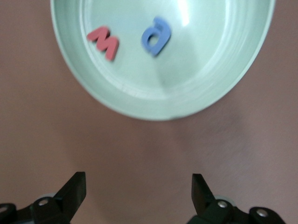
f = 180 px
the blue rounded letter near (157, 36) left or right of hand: right
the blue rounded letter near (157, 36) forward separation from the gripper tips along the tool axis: 0.030 metres
